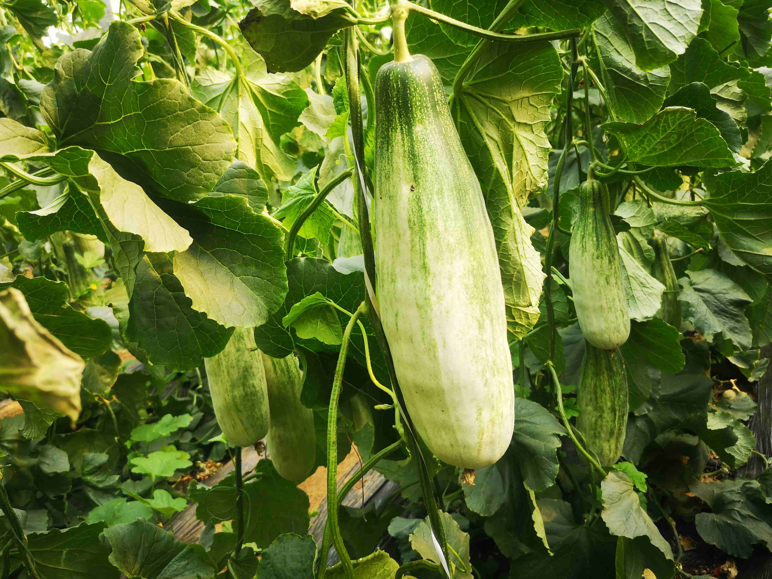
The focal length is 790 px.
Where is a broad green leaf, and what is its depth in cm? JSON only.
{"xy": [510, 157], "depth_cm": 72.5}
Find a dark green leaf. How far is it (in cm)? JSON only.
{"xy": [139, 122], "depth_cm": 61.0}
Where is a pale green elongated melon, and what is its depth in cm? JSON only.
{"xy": [438, 274], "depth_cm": 53.6}
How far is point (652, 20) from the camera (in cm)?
56.1
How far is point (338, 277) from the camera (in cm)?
83.3
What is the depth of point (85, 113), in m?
0.626
